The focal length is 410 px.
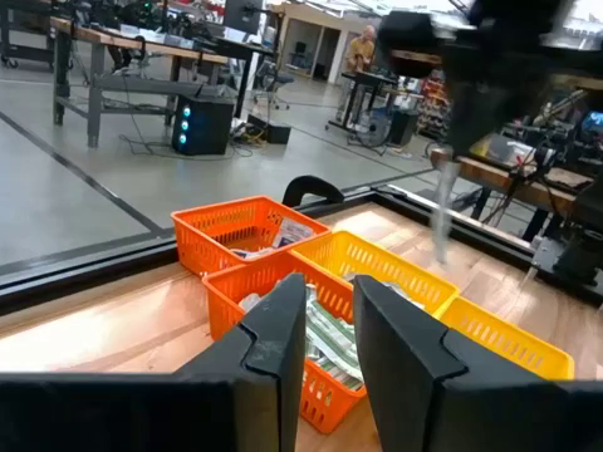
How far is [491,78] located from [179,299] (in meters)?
0.316

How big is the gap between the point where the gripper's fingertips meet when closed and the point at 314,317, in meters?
0.242

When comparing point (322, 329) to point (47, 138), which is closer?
point (322, 329)

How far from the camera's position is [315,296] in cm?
39.5

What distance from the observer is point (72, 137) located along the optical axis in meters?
2.892

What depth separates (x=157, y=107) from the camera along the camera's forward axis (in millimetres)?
3661

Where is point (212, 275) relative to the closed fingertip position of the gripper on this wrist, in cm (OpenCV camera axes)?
(-8.1, 2.1, 22.4)

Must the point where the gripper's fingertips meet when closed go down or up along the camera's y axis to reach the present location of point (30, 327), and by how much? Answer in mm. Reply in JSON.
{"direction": "down", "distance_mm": 59}

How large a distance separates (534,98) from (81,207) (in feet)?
6.999

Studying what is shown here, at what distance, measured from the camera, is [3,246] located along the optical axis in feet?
5.230

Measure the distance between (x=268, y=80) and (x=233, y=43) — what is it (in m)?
1.041

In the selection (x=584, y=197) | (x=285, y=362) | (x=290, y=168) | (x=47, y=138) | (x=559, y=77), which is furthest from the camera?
(x=290, y=168)

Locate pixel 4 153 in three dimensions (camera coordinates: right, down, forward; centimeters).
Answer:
(-177.9, -43.2, 238.1)

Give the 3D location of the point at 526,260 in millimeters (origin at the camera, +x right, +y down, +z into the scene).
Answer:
(355, 55, 643)

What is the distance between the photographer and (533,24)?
0.272 metres

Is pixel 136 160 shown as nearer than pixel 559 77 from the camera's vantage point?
No

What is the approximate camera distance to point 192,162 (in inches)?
116.75

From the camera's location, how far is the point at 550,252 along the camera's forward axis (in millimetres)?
674

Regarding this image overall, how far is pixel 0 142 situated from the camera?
8.275ft

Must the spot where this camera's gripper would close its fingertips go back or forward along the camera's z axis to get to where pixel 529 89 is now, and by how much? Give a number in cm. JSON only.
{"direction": "forward", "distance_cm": 16.9}

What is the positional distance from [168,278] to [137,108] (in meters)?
3.399

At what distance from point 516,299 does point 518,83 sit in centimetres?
35.9

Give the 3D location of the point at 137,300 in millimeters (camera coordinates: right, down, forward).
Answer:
(-150, 68, 366)

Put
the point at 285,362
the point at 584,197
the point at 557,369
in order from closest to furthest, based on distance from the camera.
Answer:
the point at 285,362 → the point at 557,369 → the point at 584,197

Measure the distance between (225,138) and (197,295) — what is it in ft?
9.729

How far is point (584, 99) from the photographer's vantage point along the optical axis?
0.282 metres

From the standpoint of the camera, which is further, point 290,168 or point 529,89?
point 290,168
